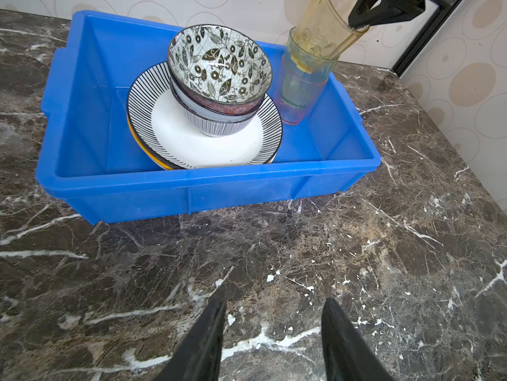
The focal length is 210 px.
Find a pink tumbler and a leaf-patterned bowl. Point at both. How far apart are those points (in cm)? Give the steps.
Pink tumbler: at (294, 105), depth ≈ 37.2 cm
Leaf-patterned bowl: at (221, 63), depth ≈ 29.1 cm
Difference in the image plane ≈ 11.2 cm
Depth difference = 37.2 - 29.1 = 8.1 cm
Distance = sqrt(difference in the image plane^2 + depth difference^2) = sqrt(11.2^2 + 8.1^2) = 13.8 cm
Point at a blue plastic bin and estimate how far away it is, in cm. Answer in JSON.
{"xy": [201, 194], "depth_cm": 24.3}
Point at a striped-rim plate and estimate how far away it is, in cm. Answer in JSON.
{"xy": [201, 141], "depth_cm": 30.0}
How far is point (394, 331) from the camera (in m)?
0.290
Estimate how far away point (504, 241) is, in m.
0.457
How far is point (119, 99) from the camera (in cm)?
32.9
